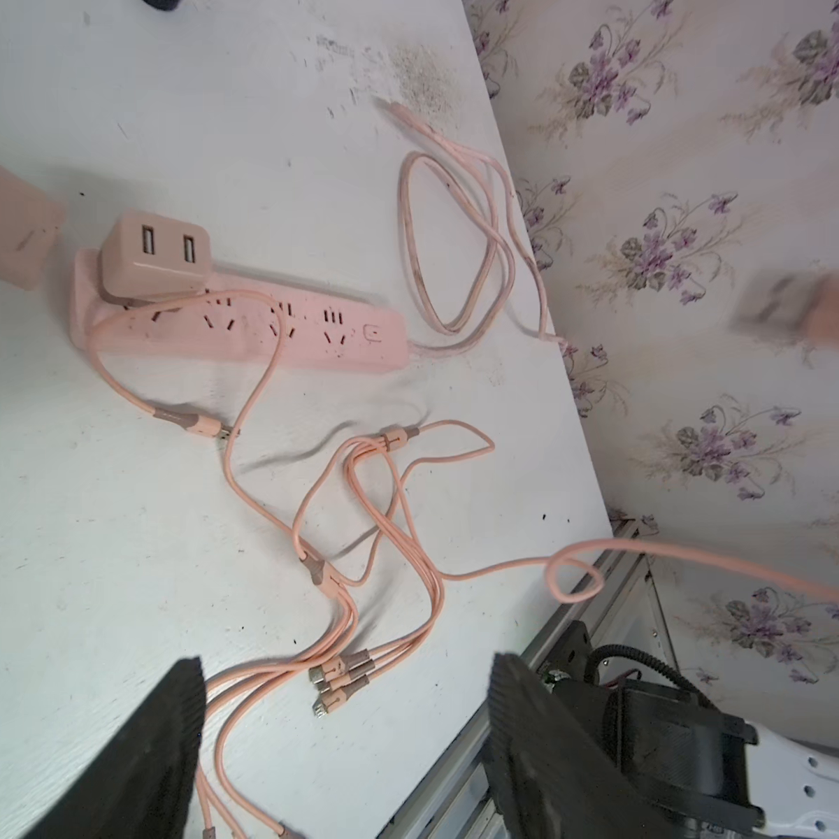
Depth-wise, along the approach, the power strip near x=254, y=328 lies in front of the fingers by 0.212 m.
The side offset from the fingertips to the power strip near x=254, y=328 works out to 0.059 m left.
